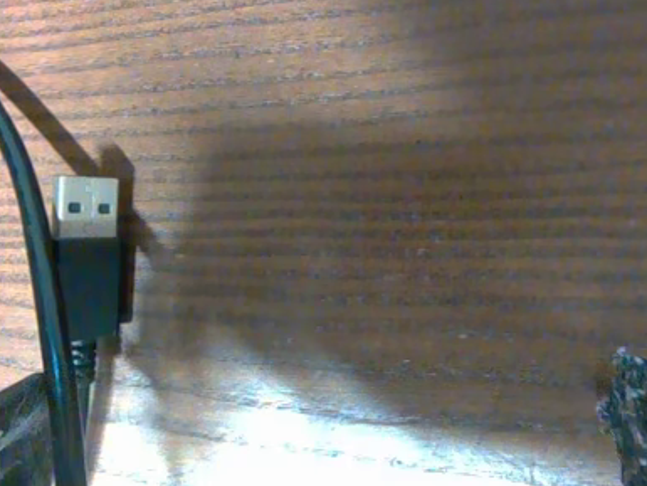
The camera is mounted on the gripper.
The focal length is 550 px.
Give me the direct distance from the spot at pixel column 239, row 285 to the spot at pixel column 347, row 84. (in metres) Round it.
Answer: 0.05
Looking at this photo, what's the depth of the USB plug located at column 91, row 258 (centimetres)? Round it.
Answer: 11
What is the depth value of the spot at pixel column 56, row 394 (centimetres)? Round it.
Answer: 9
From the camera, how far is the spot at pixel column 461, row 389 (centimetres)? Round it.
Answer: 11
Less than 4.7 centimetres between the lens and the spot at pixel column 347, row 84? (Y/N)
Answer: N
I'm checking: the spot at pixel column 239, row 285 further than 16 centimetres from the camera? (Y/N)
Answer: N
